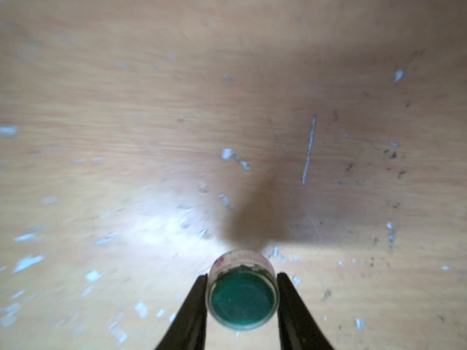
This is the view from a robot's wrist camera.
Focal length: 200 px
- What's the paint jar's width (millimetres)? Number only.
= 29
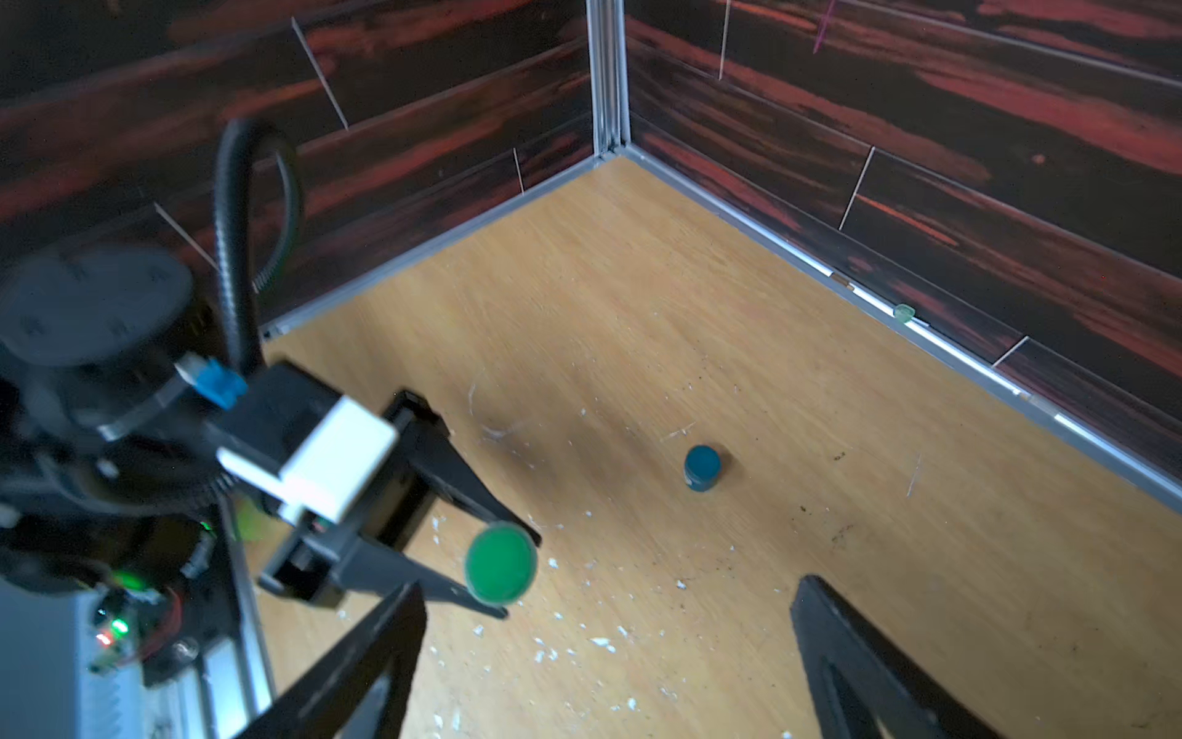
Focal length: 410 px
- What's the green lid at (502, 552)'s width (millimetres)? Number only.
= 31
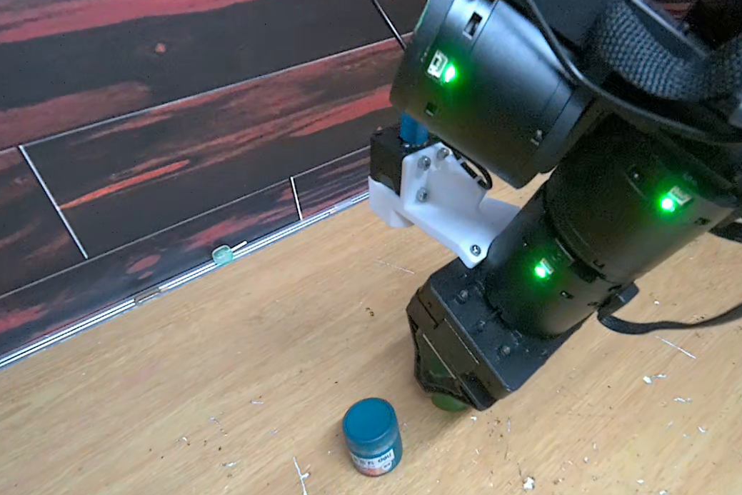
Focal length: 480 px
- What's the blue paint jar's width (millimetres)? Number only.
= 31
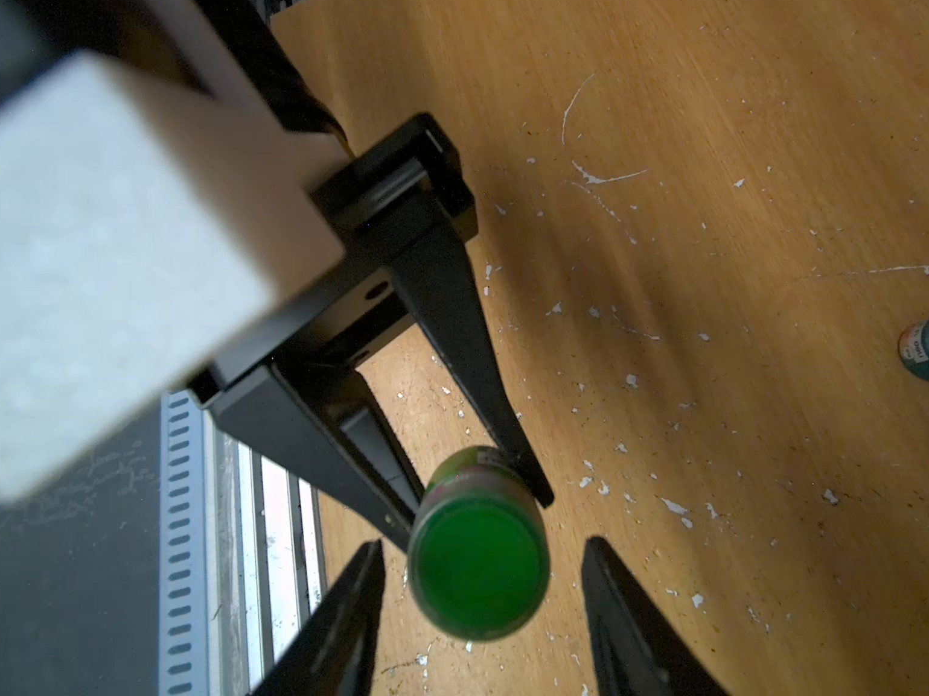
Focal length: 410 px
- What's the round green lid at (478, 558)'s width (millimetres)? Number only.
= 30
